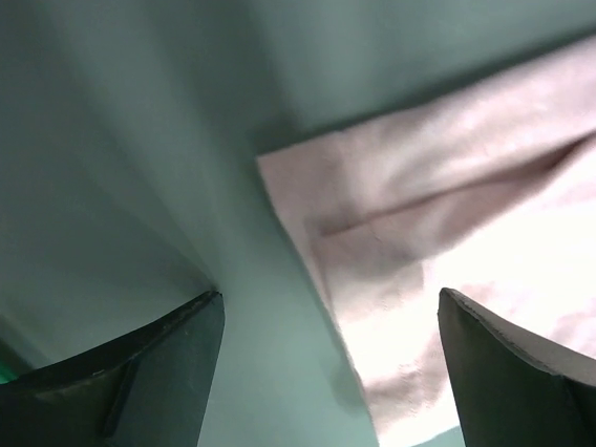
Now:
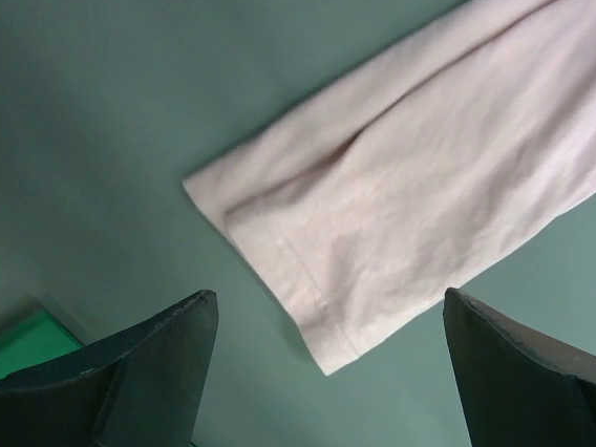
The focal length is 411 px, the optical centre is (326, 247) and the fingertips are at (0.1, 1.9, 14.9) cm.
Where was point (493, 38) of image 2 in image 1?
out of view
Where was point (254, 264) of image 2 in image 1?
[339, 312]
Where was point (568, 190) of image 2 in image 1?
out of view
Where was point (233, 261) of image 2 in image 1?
[306, 301]
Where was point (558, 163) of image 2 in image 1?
out of view
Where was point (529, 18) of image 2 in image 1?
out of view
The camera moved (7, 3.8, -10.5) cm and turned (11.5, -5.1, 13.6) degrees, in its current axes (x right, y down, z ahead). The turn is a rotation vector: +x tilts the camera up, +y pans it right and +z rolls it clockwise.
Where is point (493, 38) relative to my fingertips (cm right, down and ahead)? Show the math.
Same point in image 1: out of view, so can't triangulate
Estimated depth ≈ 23.5 cm
Right of the camera ≈ 9.7 cm
Down from the camera ≈ -12.1 cm
From the fingertips = (right, down, depth) − fingertips = (9.7, -12.1, 23.5) − (0.1, 1.9, 14.9) = (9.6, -14.0, 8.6) cm
Between the fingers? no
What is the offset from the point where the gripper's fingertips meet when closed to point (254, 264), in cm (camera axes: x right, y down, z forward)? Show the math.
Same point in image 1: (339, 312)
Lens distortion: small
Without the rotation = (339, 312) rotated by (-11.5, 5.1, -13.6) degrees = (403, 391)
Parallax in x = 403 − 254 = 149 px
Pixels from centre = 403 − 326 = 77 px
Depth = (focal length × move right − pixels from centre × move ahead) ÷ parallax = (411 × 7 − 77 × (-10.5)) ÷ 149 = (2877 − (-808.5)) ÷ 149 = 3685.5 ÷ 149 = 24.7 cm
Right of the camera = (x − centre x) × depth ÷ focal length = (254 − 326) × 24.7 ÷ 411 = -4.3 cm
Down from the camera = (y − centre y) × depth ÷ focal length = (264 − 247) × 24.7 ÷ 411 = 1.0 cm
From the fingertips = (right, down, depth) − fingertips = (-4.3, 1.0, 24.7) − (0.1, 1.9, 14.9) = (-4.4, -0.9, 9.8) cm
Between the fingers? no
